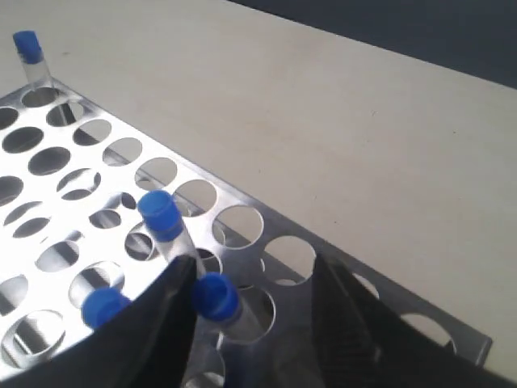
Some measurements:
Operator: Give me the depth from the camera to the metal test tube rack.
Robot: 0.198 m
